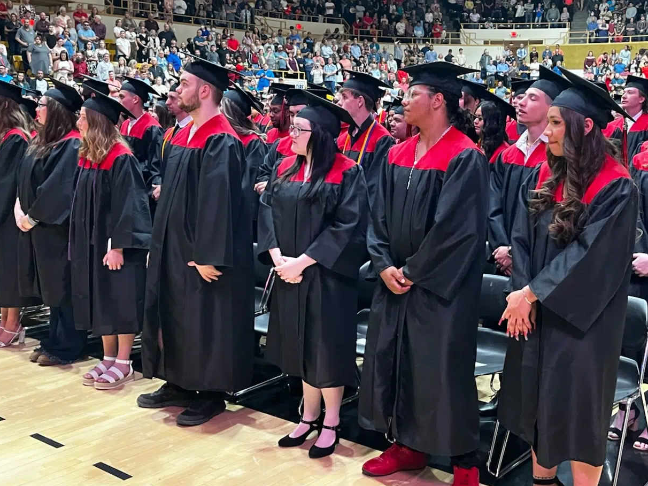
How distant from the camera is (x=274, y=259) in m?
3.82

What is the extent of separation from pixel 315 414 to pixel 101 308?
1.69 meters

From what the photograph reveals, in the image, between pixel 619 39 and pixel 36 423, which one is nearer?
pixel 36 423

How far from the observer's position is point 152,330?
14.2 feet

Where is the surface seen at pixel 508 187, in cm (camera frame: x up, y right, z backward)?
(35, 116, -455)

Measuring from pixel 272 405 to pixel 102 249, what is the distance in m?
1.51

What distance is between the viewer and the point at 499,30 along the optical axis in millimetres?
28898

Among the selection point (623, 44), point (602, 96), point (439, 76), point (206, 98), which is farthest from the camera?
point (623, 44)

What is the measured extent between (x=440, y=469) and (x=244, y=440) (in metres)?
1.07

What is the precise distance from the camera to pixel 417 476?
11.7 ft

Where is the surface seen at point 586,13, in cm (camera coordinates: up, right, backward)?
(940, 1072, -2971)

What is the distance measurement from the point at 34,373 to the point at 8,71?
10830 millimetres

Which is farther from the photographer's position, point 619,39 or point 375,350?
point 619,39

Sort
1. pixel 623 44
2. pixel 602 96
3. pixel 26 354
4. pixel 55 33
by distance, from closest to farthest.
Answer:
pixel 602 96 < pixel 26 354 < pixel 55 33 < pixel 623 44

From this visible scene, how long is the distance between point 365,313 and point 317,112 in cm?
131

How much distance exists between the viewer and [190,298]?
4.17 meters

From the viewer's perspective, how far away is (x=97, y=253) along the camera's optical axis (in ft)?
15.6

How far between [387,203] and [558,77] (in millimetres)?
985

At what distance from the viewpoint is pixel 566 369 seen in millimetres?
2858

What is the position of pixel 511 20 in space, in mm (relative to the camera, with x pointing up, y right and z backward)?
(9175, 7734, -29907)

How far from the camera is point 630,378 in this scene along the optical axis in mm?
3460

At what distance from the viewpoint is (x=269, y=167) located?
5519 millimetres

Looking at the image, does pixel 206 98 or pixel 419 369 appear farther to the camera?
pixel 206 98
